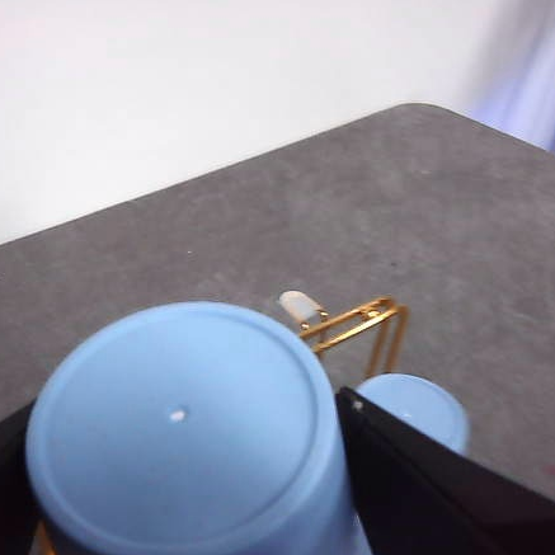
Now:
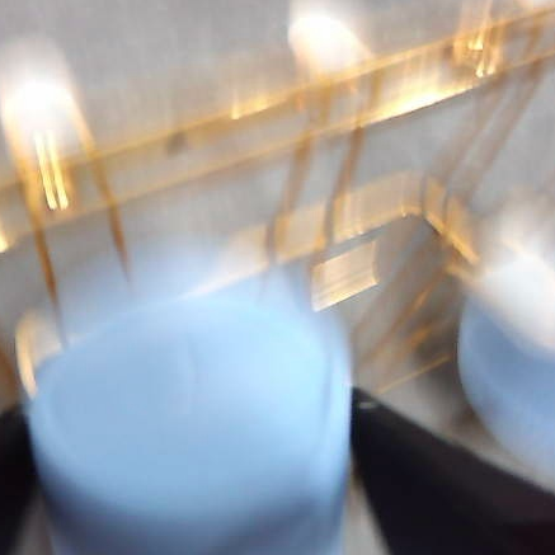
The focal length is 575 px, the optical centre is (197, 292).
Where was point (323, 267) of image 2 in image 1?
hidden
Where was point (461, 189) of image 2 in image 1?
hidden
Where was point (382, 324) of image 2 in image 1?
hidden
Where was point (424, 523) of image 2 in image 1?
on the gripper
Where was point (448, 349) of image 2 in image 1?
hidden
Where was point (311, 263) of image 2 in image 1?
hidden
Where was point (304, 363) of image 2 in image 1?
moved
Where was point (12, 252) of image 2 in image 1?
hidden
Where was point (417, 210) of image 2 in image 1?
hidden
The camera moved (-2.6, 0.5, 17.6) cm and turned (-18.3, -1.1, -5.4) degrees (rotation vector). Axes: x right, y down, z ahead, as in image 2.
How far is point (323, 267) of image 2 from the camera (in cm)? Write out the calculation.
Same point in image 1: hidden, so can't triangulate
Estimated depth ≈ 29.6 cm
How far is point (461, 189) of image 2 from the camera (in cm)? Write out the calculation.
Same point in image 1: hidden, so can't triangulate
Estimated depth ≈ 32.6 cm
